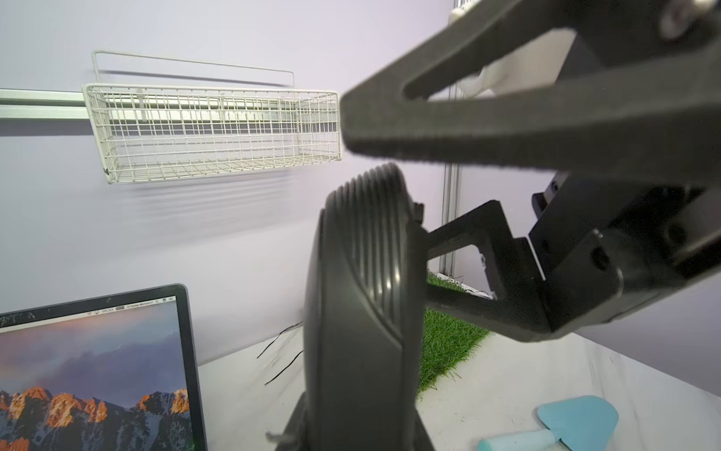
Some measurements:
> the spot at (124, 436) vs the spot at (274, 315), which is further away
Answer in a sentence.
That would be the spot at (274, 315).
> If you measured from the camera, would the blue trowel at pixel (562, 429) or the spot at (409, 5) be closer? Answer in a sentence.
It's the blue trowel at pixel (562, 429).
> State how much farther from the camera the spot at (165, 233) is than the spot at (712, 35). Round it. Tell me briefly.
Estimated 41 cm.
